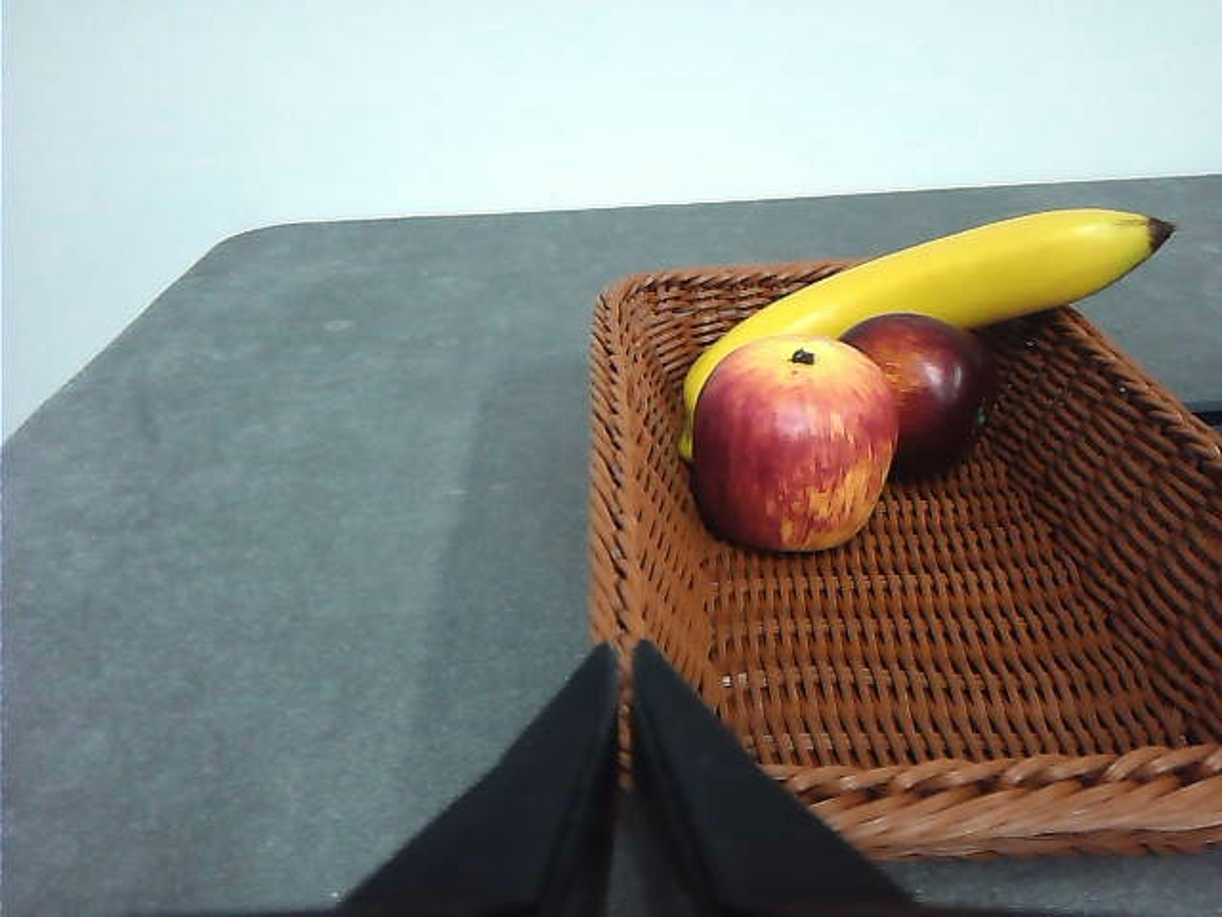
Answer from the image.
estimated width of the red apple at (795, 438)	0.067 m.
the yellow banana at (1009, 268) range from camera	0.337 m.
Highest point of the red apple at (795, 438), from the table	0.081 m.
